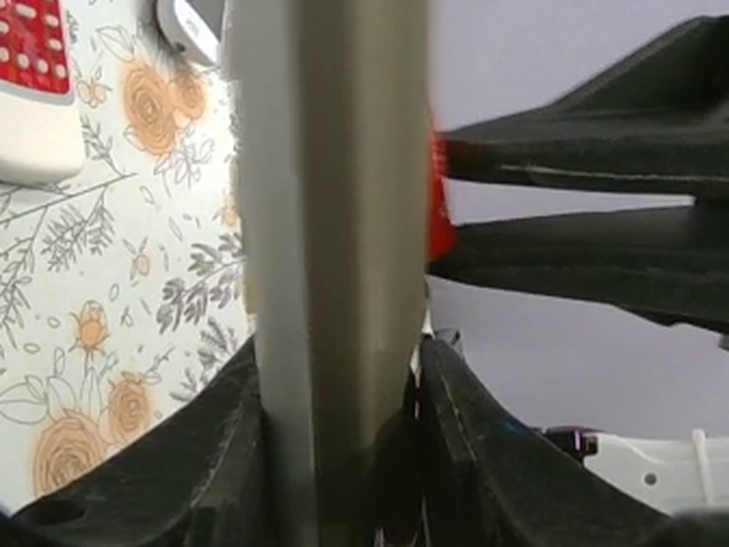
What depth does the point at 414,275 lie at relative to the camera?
99 mm

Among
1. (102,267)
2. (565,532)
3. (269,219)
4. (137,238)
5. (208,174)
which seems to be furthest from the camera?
(208,174)

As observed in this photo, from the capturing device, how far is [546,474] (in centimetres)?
8.7

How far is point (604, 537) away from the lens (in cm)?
6.9

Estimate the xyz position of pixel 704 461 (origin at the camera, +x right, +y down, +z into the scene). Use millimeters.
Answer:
(190, 105, 476)

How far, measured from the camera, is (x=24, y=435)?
0.290 meters

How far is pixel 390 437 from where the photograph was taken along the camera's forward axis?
10.9cm

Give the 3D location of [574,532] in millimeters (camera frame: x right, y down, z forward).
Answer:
(17, 21, 69)

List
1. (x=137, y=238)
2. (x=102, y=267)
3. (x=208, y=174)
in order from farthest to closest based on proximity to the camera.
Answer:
1. (x=208, y=174)
2. (x=137, y=238)
3. (x=102, y=267)

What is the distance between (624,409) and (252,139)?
2.560ft

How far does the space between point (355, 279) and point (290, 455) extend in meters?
0.026

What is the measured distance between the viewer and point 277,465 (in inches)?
4.20

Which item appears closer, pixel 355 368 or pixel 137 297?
pixel 355 368

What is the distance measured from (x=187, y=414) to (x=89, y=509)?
30 millimetres

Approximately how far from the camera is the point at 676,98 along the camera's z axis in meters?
0.144

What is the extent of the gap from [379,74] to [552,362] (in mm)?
765

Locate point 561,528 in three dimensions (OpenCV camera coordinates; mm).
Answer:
(16, 21, 70)

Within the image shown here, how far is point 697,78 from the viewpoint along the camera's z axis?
0.486 feet

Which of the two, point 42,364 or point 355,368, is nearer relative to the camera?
point 355,368

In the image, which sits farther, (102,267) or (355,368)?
(102,267)

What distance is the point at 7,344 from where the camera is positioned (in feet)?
0.947

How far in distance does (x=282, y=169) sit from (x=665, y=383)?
770 millimetres
